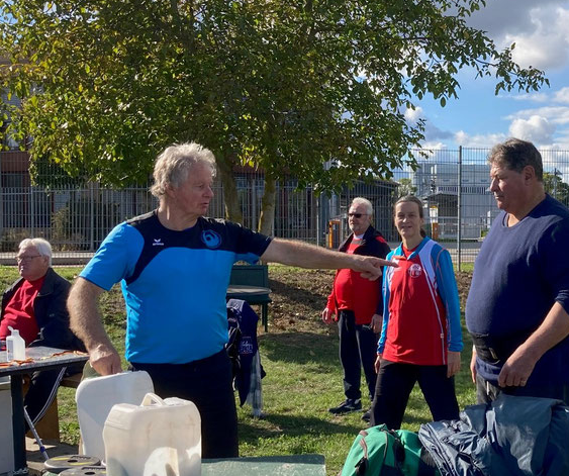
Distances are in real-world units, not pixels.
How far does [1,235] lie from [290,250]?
13.1 meters

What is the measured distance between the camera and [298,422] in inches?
257

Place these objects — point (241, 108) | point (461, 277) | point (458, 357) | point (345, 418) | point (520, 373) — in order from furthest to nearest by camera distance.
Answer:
point (461, 277) > point (241, 108) > point (345, 418) > point (458, 357) > point (520, 373)

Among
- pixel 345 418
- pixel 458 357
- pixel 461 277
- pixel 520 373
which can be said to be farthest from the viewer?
pixel 461 277

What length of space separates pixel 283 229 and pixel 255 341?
312 inches

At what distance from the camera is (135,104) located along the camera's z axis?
9326mm

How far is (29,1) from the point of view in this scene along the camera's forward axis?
975 centimetres

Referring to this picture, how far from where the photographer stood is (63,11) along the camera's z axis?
975cm

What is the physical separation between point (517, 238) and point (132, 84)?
22.4ft

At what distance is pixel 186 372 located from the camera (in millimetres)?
3494

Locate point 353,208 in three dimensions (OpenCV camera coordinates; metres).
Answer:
(0.62, -0.26, 6.81)

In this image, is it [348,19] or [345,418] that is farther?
[348,19]

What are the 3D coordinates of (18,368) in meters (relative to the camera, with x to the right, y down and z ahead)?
(-1.74, 0.86, 4.98)

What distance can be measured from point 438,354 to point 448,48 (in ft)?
24.1

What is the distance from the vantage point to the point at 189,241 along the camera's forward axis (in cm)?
349

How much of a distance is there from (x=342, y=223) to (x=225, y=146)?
5.16m

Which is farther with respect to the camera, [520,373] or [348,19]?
[348,19]

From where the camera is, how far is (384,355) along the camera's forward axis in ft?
16.1

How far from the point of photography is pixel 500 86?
11.6m

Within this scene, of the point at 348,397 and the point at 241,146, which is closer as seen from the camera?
the point at 348,397

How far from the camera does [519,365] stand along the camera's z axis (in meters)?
3.34

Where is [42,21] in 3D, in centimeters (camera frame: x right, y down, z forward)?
(-311, -278, 976)

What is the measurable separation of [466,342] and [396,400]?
19.0ft
